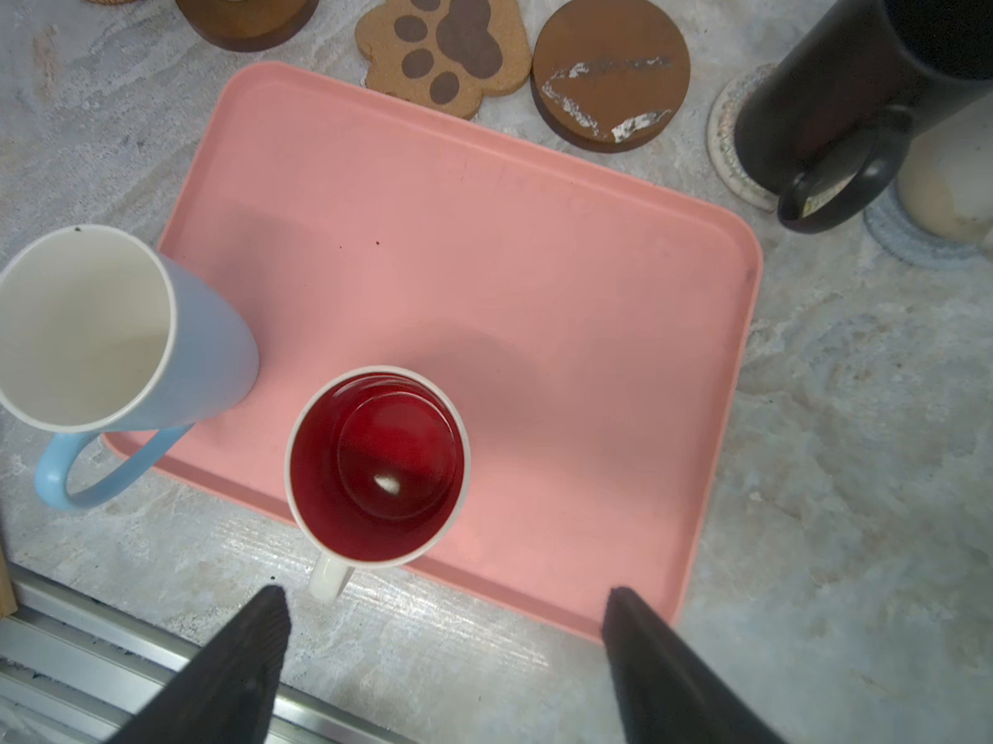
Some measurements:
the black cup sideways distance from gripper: right 20 cm
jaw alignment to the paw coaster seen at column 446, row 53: left 1 cm, then up 15 cm
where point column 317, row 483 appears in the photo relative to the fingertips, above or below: above
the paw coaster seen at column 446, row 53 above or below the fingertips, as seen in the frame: above
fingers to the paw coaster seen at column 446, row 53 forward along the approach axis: 33 cm
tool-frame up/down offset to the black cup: up 12 cm
